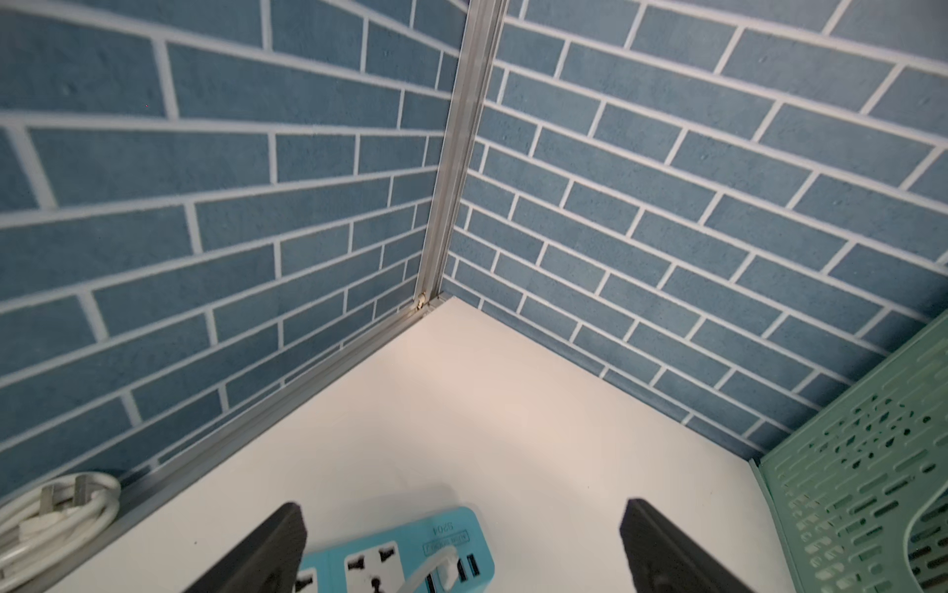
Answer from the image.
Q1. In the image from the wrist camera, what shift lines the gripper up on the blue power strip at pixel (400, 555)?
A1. Aligning the claw with the blue power strip at pixel (400, 555) in the gripper's own frame takes 44mm left and 156mm down.

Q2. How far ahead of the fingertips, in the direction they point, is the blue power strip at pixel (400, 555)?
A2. The forward distance from the fingertips along the approach axis to the blue power strip at pixel (400, 555) is 75mm.

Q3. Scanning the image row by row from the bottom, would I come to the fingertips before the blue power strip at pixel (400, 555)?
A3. No.

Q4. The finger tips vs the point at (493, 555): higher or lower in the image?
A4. The finger tips are higher in the image.

